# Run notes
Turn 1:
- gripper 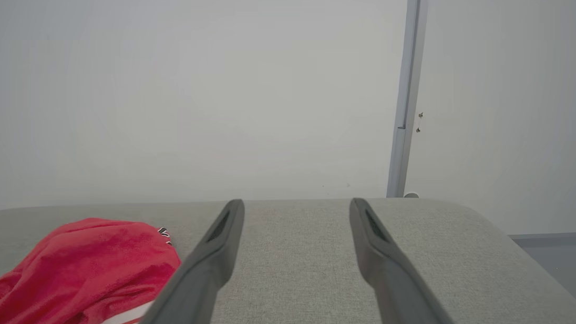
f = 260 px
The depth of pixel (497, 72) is 62.9 cm.
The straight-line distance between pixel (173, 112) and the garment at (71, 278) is 43.7 cm.
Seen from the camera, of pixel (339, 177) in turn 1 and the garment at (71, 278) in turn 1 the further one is pixel (339, 177) in turn 1.
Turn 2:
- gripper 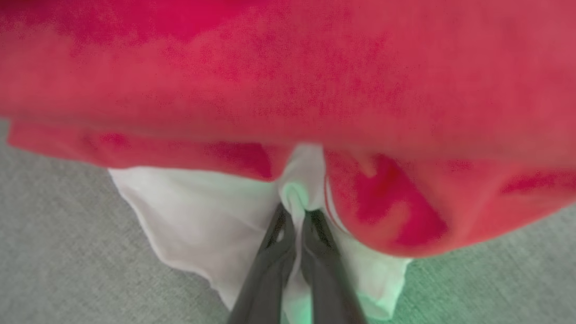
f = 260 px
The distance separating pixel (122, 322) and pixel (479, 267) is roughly 13.7 cm.
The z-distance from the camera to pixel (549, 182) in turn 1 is 73.7 cm.
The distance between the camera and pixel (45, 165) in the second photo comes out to 9.3 cm.
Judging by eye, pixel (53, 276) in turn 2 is 9.5 cm from the camera.
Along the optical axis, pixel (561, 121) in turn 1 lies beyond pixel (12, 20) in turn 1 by 13.4 cm.
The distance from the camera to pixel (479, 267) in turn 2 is 9.7 cm.
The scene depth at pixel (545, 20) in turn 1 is 58.5 cm.
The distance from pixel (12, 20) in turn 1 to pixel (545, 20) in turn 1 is 121.8 cm.
